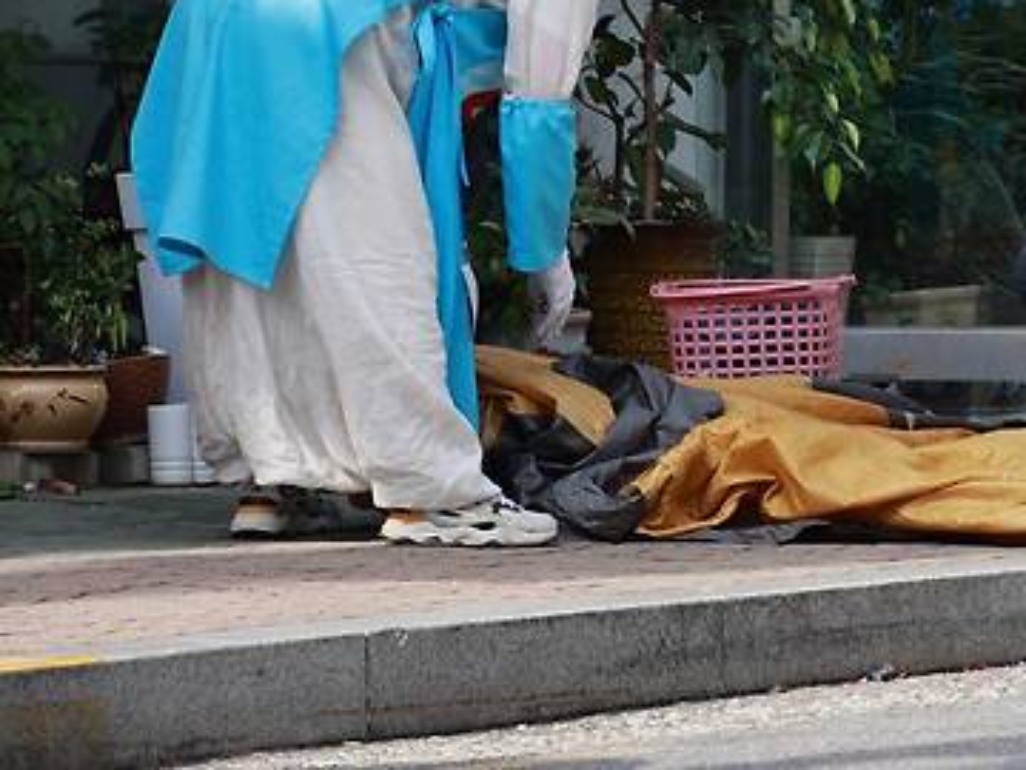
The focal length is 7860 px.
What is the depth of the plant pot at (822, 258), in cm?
2194.8
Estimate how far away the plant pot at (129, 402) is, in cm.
1789.4
